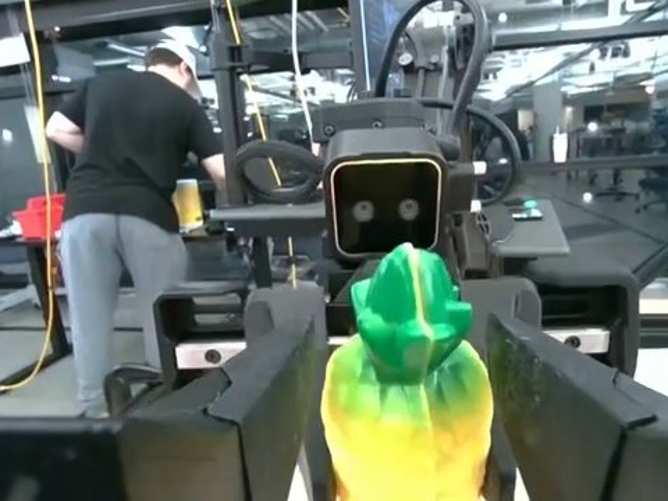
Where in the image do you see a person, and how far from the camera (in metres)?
(130, 209), 1.675 metres

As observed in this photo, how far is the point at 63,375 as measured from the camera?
2488 mm

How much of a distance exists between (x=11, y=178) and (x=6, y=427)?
168.41 inches

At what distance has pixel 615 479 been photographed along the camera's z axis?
0.188ft

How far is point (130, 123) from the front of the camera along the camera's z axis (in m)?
1.656

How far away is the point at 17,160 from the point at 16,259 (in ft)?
2.775

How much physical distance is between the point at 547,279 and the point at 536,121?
3563 mm

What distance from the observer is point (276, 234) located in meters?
1.042

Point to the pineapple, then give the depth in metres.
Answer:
[404, 376], 0.089 metres

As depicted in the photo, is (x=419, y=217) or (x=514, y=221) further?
(x=514, y=221)

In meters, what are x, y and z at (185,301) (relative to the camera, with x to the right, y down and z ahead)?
(-0.060, 0.021, 0.188)

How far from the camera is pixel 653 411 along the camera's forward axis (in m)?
0.058

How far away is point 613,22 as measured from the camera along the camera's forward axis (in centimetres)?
297.0

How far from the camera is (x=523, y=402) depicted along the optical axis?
8.3cm

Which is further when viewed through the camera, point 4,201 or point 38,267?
point 4,201

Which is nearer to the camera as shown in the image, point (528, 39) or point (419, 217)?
point (419, 217)

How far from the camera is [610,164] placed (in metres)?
3.170

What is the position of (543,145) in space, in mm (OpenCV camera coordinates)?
(1580, -791, 3294)

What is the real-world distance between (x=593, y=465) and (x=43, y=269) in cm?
292.2
